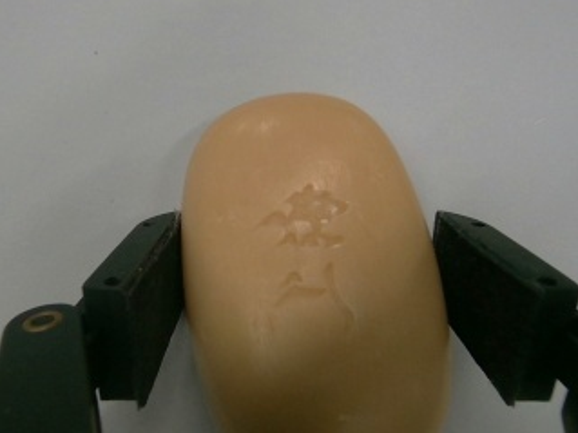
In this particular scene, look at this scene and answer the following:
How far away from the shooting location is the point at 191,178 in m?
0.09

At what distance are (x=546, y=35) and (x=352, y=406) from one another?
0.14 metres

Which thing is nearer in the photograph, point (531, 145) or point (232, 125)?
point (232, 125)

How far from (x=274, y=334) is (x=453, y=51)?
4.49 inches

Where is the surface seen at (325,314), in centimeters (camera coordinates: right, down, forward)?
(0.7, 1.8, 7.4)

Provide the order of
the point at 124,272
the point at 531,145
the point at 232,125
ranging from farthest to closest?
the point at 531,145 → the point at 232,125 → the point at 124,272

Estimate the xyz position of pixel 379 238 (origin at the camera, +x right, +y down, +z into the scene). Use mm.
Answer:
(18, 4, 80)

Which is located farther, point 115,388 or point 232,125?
point 232,125

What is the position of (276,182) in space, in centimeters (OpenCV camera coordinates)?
(-0.3, -0.7, 8.2)

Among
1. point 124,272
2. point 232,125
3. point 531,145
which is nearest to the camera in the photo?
point 124,272

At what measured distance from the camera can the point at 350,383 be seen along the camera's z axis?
0.07 metres

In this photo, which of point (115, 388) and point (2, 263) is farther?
point (2, 263)

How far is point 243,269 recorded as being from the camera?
7.7 centimetres

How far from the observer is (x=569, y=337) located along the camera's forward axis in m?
0.07

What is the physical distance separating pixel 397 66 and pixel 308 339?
0.10 metres

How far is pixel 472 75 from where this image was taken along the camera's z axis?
13.2 cm

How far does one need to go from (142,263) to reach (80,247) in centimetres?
4.6

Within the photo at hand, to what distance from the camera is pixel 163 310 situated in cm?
7.8

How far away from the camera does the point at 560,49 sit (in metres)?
0.14

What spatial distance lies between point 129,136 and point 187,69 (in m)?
0.03

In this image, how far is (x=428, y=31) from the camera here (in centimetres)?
13.6

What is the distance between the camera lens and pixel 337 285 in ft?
0.25
